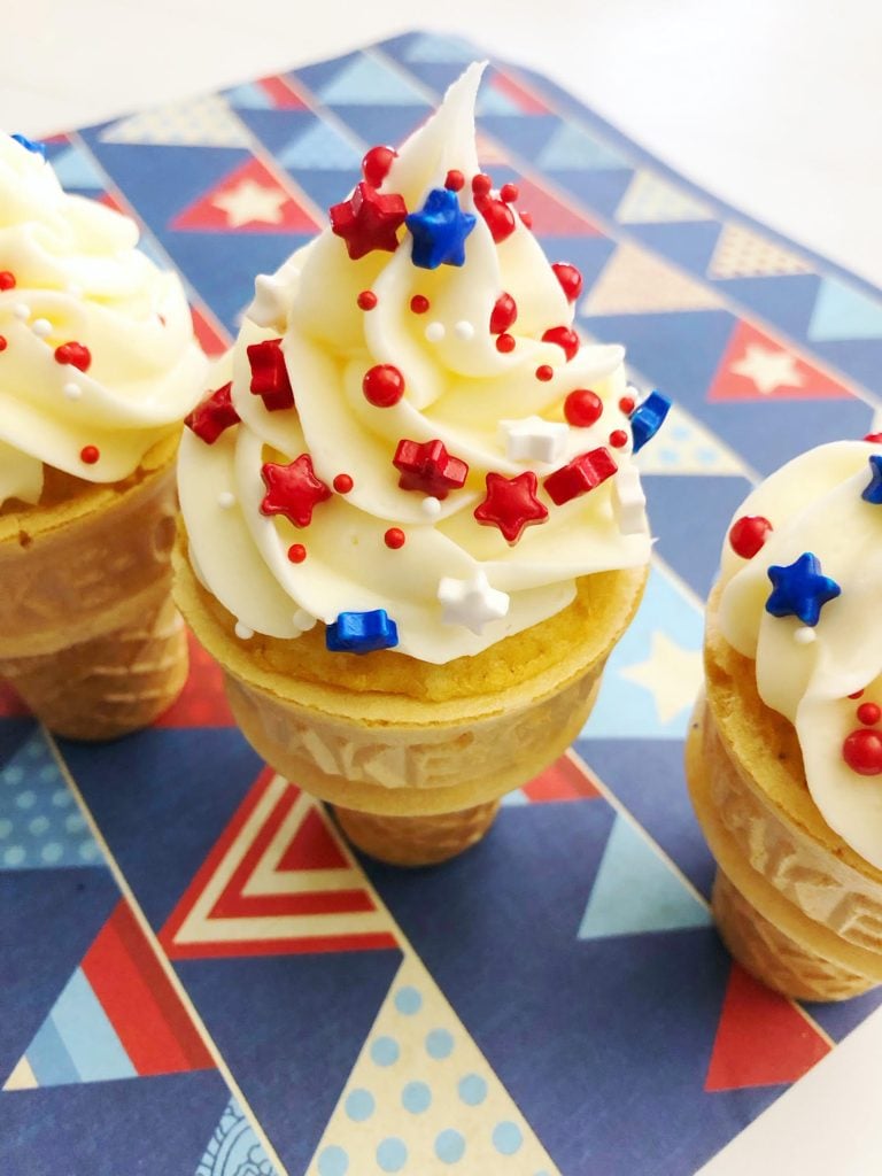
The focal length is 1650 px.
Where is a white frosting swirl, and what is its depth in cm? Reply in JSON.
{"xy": [425, 414], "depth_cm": 20.6}
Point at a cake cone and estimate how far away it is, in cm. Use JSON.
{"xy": [407, 737], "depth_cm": 20.6}
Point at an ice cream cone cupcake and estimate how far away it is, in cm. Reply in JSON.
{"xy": [417, 502], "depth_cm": 20.0}
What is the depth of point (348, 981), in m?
0.233
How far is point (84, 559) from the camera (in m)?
0.227
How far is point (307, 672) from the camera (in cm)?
20.5
